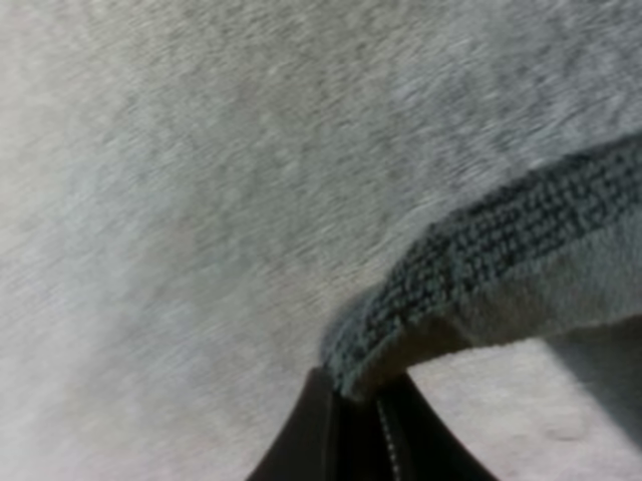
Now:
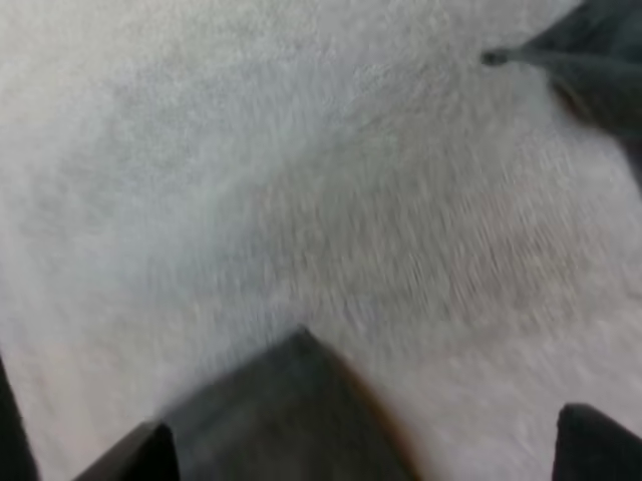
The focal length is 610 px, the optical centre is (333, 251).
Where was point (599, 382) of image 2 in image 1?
out of view
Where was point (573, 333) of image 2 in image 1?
out of view
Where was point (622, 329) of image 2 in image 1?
out of view
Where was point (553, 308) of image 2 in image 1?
out of view
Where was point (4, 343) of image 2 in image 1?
out of view
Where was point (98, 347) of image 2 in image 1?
out of view
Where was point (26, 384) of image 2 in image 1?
out of view
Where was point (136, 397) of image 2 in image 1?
out of view
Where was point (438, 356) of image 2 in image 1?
out of view
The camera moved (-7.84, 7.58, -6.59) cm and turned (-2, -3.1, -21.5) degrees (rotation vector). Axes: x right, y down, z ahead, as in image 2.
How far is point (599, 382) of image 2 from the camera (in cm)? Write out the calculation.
In image 1: out of view, so can't triangulate
Depth by eye: about 27.8 cm
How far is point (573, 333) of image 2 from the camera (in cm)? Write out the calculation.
In image 1: out of view, so can't triangulate
Depth by eye: about 27.9 cm
